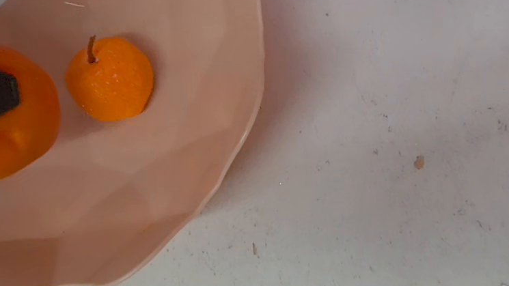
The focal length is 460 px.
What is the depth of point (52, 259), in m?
0.267
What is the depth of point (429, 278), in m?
0.251
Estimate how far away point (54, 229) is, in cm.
29.4
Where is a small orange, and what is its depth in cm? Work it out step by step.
Location: (109, 72)
Endpoints: (84, 111), (138, 49)
Size in pixels = √((138 - 84)² + (111 - 49)²) = 82 px
True size ≈ 5.2 cm
Distance from the camera = focal length · true size / size in pixels = 460 · 5.2 / 82 = 29.2 cm
